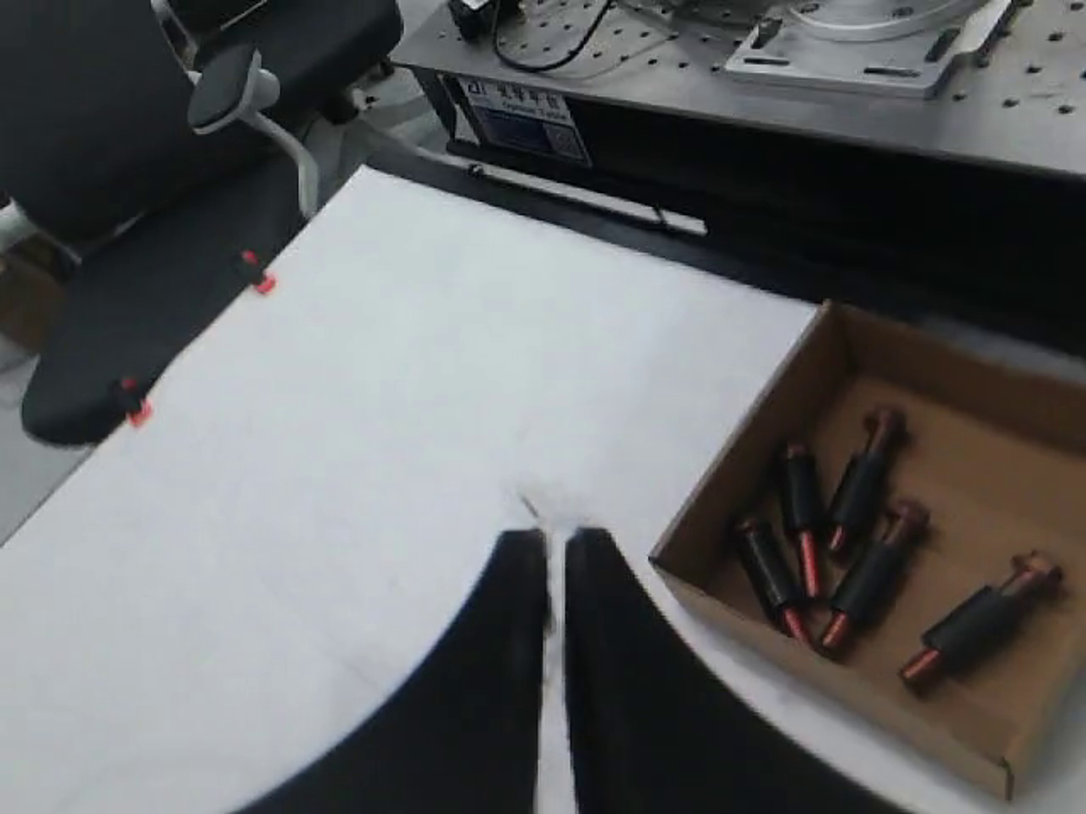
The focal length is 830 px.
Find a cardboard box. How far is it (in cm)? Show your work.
Pixel: (968, 460)
Opposite edges: (822, 691), (1017, 369)
Apparent size = √((1017 - 822)² + (691 - 369)²) = 376 px
True size ≈ 15.1 cm
Depth = focal length × true size / apparent size = 830 × 15.1 / 376 = 33.3 cm
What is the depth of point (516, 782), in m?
0.063
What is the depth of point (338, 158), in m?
1.850
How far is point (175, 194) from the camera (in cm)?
149.6
